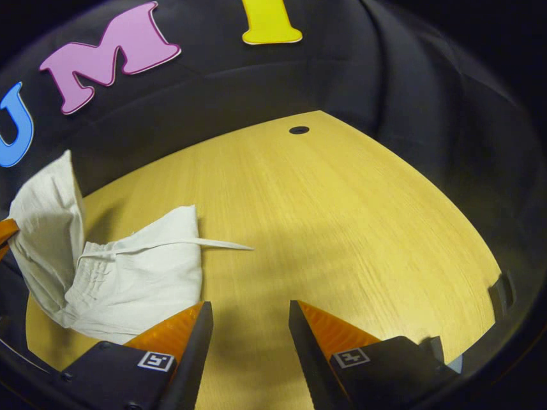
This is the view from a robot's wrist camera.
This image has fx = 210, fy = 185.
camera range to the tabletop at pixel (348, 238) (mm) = 259
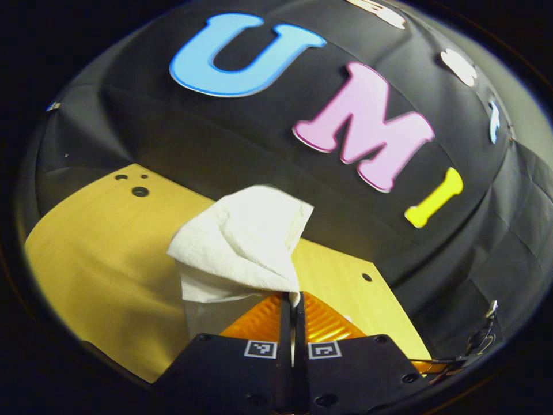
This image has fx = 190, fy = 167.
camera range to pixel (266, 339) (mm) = 68
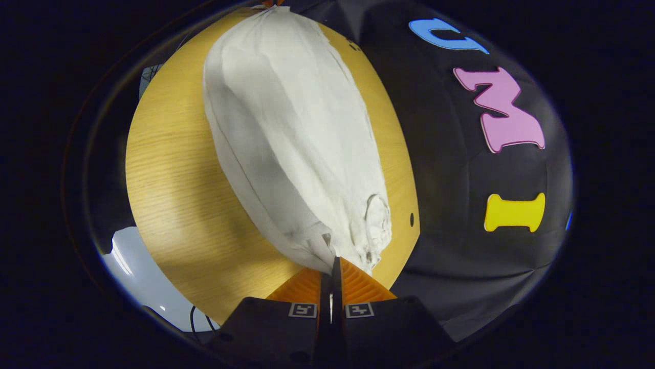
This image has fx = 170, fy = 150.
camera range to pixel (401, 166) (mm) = 464
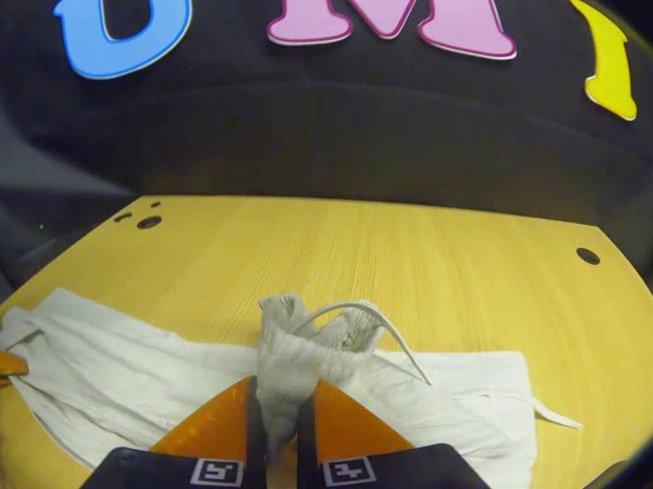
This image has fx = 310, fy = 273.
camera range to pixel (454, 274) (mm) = 361
